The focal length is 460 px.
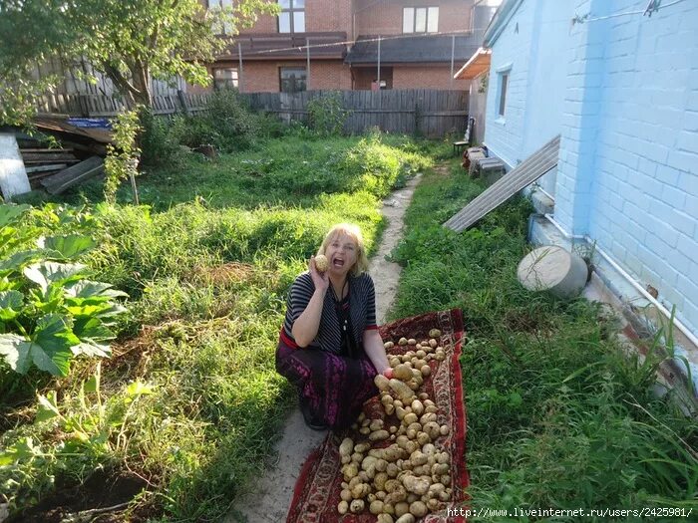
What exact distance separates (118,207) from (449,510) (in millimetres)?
5395

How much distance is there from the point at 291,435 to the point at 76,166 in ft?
24.6

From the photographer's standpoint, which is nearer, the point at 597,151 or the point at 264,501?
the point at 264,501

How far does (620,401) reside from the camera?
7.81 ft

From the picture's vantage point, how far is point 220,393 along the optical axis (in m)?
3.00

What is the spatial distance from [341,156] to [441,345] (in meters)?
7.28

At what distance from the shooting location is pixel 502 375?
9.37 feet

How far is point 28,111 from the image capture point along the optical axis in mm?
6953

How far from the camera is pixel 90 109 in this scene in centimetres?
1003

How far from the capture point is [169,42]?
9445 millimetres

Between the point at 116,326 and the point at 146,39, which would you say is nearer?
the point at 116,326

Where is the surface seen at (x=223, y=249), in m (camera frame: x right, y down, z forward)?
(-1.41, -0.14, 5.22)

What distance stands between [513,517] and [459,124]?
54.5 ft

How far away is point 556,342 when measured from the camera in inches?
112

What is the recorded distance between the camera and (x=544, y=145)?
17.7ft

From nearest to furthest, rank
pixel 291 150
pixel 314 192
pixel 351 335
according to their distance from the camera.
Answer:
pixel 351 335 → pixel 314 192 → pixel 291 150

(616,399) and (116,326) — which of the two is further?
(116,326)

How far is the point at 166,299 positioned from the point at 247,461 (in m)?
1.99

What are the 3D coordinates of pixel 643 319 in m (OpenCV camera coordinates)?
(1.87, 0.37, 2.93)

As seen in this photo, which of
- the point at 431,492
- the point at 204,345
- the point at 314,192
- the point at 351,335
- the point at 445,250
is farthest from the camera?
the point at 314,192

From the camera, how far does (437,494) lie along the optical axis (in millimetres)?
2203

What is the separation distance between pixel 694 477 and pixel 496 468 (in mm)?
845

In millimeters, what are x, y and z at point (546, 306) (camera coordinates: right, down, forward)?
(1500, 340, 3500)
